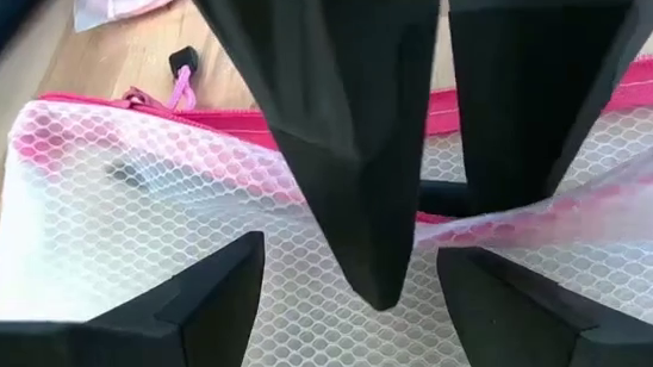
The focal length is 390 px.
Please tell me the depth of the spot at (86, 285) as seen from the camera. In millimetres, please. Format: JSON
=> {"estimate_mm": 126}
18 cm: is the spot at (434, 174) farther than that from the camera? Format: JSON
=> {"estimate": false}
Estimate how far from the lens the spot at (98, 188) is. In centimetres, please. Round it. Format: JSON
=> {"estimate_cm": 14}
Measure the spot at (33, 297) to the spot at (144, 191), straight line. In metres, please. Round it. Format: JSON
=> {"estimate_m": 0.05}
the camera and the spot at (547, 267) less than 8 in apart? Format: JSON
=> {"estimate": true}
